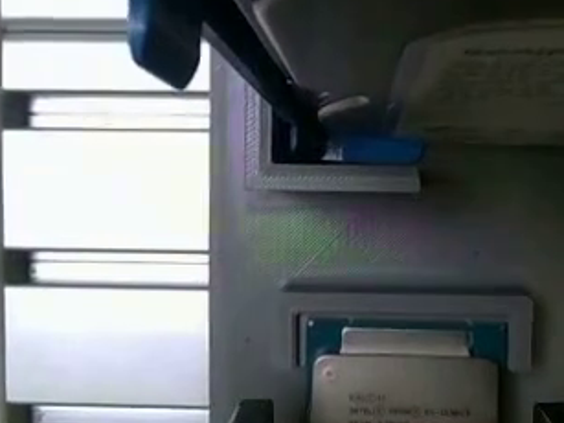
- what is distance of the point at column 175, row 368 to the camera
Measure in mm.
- roughly 183 mm
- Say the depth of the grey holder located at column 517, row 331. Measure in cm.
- roughly 15.6 cm
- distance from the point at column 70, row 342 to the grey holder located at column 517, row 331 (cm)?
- roughly 10.9 cm
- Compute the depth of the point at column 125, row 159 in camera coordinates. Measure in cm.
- roughly 18.2 cm
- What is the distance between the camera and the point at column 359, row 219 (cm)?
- roughly 16.9 cm
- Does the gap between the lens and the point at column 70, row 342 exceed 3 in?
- yes
